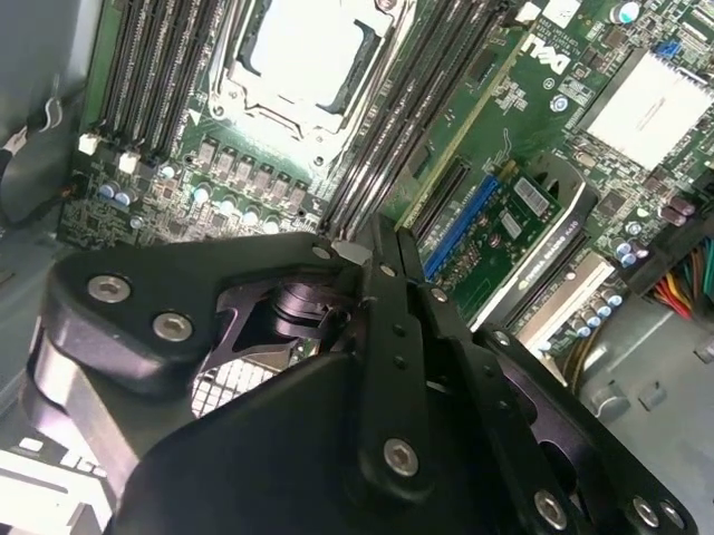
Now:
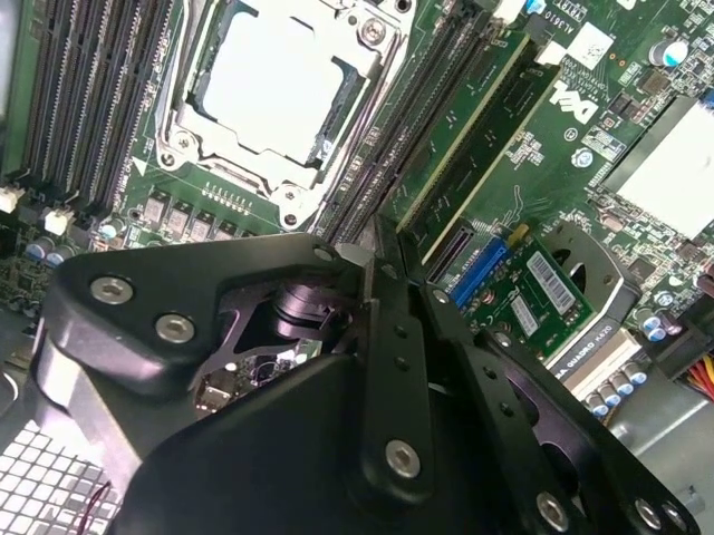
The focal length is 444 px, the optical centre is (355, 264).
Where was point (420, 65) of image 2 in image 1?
[424, 26]
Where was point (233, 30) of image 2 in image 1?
[276, 2]
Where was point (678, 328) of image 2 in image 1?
[646, 251]
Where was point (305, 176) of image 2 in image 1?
[332, 122]
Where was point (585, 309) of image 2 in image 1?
[556, 208]
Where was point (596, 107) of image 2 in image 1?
[568, 60]
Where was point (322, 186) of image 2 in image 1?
[346, 131]
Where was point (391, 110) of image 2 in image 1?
[401, 65]
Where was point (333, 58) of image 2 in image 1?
[355, 21]
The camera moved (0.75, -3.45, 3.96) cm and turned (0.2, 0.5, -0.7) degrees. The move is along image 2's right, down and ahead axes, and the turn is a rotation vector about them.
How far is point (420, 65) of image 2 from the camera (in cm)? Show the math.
Same point in image 1: (424, 26)
Lens distortion: small
Without the rotation = (424, 26) rotated by (-0.2, -0.5, 0.7) degrees = (423, 29)
Parallax in y = 29 - 65 = -36 px
Pixels from centre = 29 - 264 = -235 px
Depth = (focal length * move down - pixels from centre * move ahead) / parallax = (444 * (-3.45) - (-235) * 3.96) / (-36) = (-1531.8 - (-930.6)) / (-36) = -601.2 / (-36) = 16.7 cm
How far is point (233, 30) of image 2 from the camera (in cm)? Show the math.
Same point in image 1: (276, 2)
Lens distortion: small
Without the rotation = (276, 2) rotated by (-0.2, -0.5, 0.7) degrees = (275, 3)
Parallax in x = 275 - 233 = 42 px
Pixels from centre = 275 - 355 = -80 px
Depth = (focal length * move right - pixels from centre * move ahead) / parallax = (444 * 0.75 - (-80) * 3.96) / 42 = (333 - (-316.8)) / 42 = 649.8 / 42 = 15.5 cm
